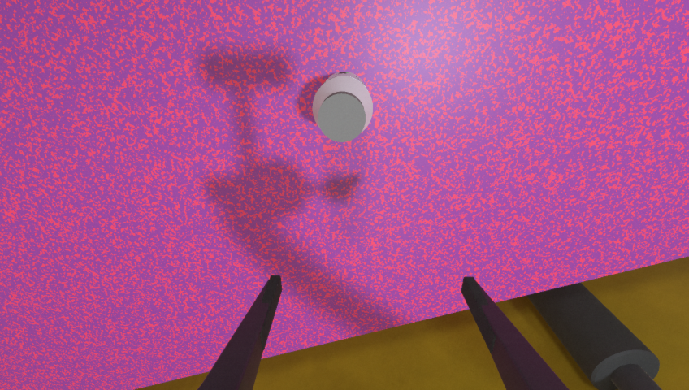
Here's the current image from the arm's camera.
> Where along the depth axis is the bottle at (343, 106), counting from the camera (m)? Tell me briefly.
Looks like 0.192 m.
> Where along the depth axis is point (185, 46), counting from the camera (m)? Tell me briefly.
Looks like 0.289 m.
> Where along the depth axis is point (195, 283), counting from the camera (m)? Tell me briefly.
Looks like 0.402 m.
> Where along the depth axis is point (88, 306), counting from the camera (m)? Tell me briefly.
Looks like 0.421 m.
